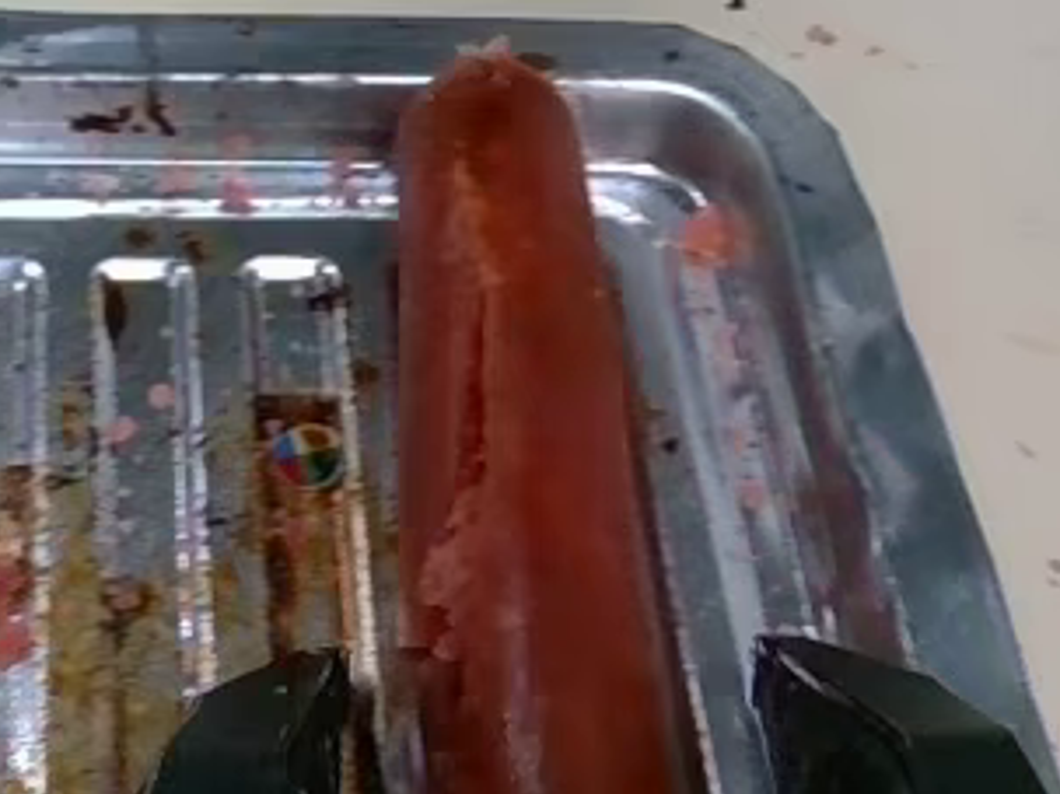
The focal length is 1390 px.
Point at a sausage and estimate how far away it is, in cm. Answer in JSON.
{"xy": [530, 592], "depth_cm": 9.4}
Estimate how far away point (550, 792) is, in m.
0.088
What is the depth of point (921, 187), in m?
0.141
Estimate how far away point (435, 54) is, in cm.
12.7
